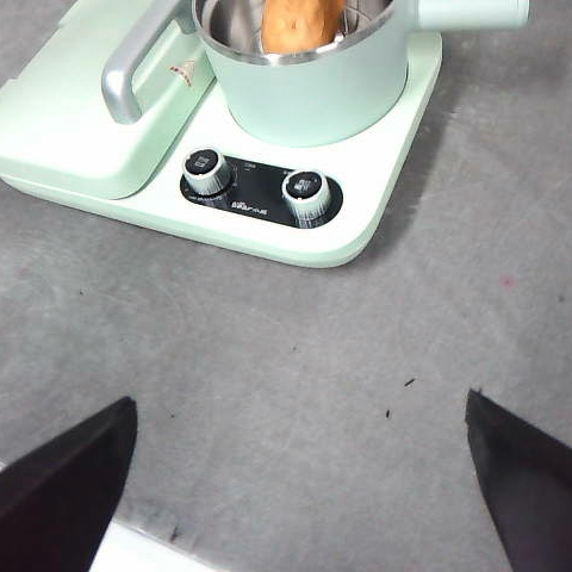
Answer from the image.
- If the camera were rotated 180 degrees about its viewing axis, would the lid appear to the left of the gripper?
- no
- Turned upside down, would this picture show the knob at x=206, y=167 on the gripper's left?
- no
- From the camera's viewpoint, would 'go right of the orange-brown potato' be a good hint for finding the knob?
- no
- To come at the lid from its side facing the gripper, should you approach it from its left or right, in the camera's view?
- right
